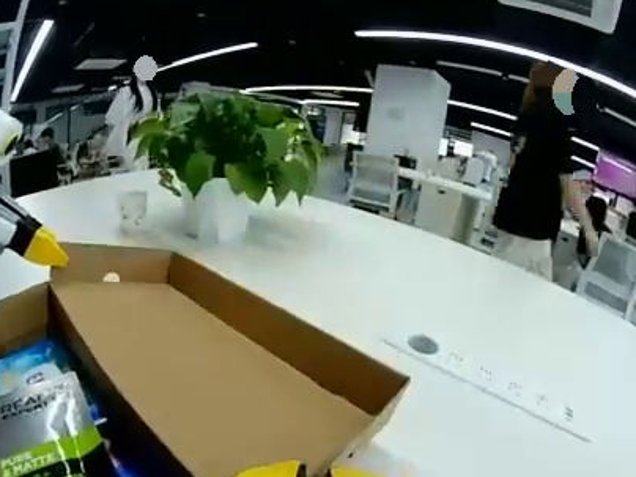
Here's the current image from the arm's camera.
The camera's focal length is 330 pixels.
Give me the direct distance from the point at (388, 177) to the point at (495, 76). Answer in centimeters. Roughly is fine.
322 centimeters or so.
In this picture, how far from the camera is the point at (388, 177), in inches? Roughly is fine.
It's 124 inches away.
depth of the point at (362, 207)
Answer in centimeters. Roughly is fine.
Around 329 centimeters.
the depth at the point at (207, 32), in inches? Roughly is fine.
About 166 inches from the camera.
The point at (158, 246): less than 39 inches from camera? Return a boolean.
true
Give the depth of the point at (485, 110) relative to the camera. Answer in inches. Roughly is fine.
That's 213 inches.
